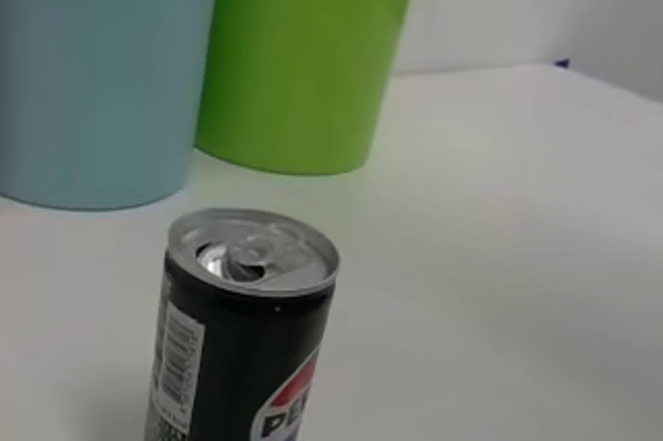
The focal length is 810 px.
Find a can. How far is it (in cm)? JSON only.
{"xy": [241, 324], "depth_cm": 22.8}
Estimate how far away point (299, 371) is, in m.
0.246
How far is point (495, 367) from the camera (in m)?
0.390
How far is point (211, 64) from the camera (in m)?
0.539
